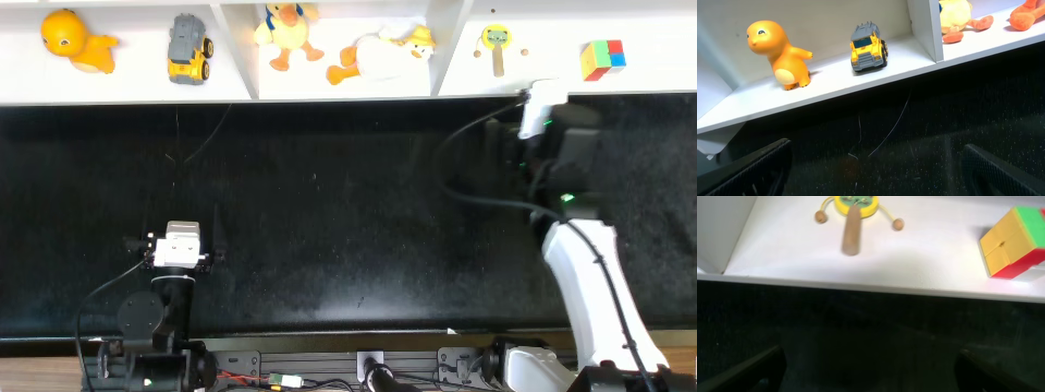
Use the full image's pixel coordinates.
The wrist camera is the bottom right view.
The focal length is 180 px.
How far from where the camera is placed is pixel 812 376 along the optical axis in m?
0.21

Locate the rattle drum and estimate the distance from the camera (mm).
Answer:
(852, 217), 187 mm

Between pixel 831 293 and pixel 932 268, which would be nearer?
pixel 932 268

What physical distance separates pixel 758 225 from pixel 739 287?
0.11 metres

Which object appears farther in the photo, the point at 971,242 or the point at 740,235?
the point at 971,242

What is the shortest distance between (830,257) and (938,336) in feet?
0.59

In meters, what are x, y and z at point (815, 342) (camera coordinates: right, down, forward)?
(-0.069, 0.059, 0.226)

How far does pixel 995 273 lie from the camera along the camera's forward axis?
0.18m

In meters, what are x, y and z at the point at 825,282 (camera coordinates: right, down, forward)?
(-0.041, -0.012, 0.164)

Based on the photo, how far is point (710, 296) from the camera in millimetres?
233

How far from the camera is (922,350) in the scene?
239mm

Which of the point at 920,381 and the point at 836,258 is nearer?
the point at 836,258

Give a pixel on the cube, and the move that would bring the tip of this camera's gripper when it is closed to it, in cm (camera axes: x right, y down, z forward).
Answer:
(1015, 242), offset (12.8, -7.7, 5.6)

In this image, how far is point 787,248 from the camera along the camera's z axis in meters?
0.17

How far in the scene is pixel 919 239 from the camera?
20.2 centimetres

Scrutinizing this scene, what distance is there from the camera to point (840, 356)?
22.3cm

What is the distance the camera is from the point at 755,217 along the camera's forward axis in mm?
185

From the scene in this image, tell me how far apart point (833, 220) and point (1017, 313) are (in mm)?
311

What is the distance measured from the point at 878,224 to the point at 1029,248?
14.0 cm
